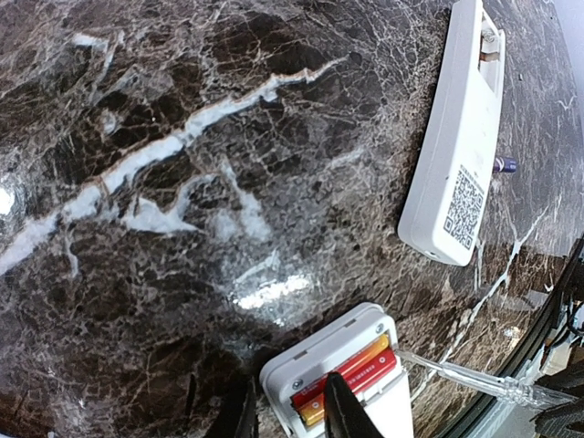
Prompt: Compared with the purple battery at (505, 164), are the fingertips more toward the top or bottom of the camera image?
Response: Bottom.

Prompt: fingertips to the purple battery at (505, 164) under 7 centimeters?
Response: No.

